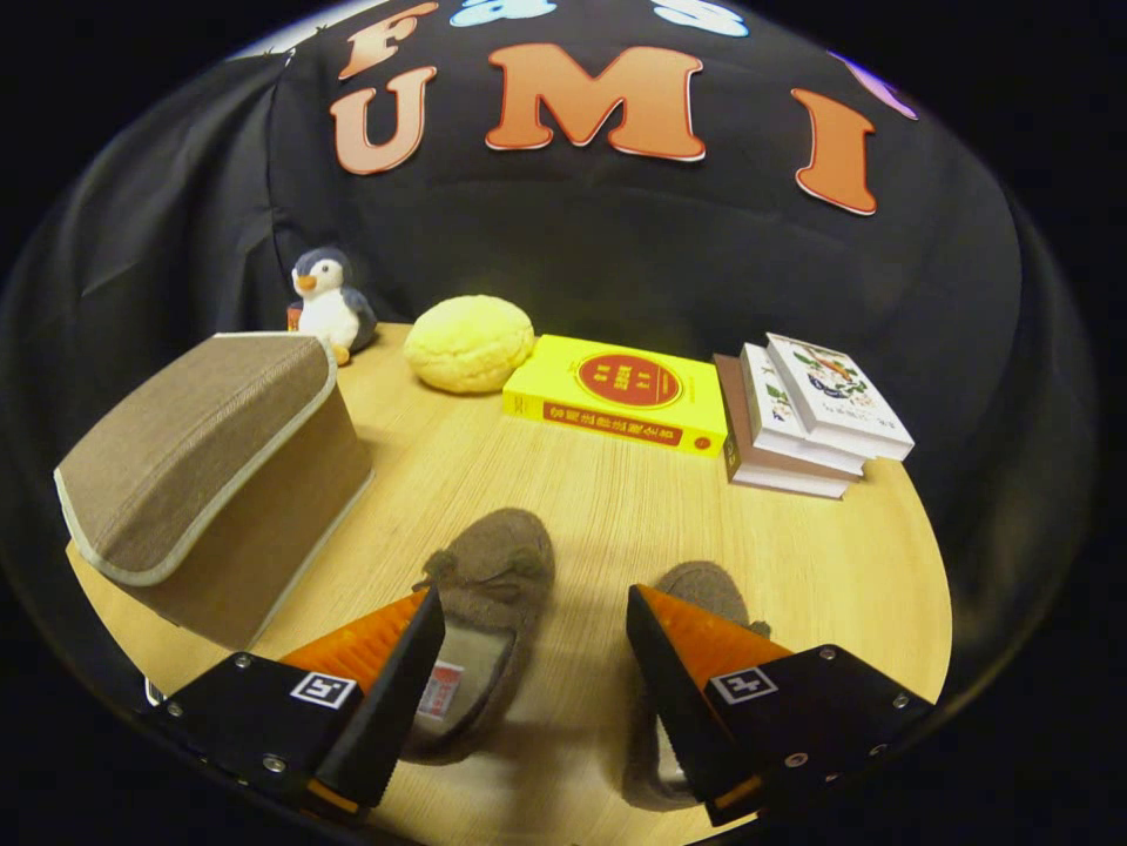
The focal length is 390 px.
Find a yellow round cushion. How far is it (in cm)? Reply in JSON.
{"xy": [470, 342], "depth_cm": 45.8}
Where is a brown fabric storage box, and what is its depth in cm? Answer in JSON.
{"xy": [215, 476], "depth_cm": 18.8}
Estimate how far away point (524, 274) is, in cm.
64.7
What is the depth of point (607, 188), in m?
0.48
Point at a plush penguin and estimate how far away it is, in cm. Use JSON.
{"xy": [329, 302], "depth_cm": 52.1}
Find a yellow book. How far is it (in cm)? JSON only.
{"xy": [621, 395], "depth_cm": 45.3}
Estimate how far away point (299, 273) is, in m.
0.47
